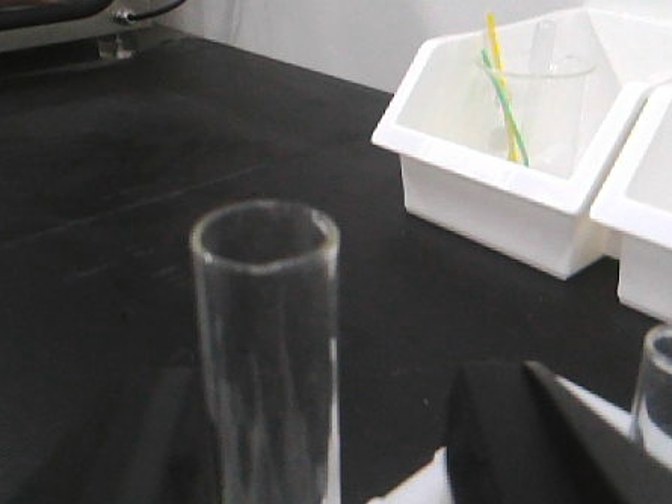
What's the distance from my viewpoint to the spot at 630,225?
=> Approximately 37.9 centimeters.
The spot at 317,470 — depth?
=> I'd say 10.4 centimeters.
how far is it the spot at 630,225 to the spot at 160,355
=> Estimated: 24.5 centimeters.
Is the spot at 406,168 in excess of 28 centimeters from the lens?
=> Yes
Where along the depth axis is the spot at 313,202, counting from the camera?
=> Maybe 54.0 centimeters.
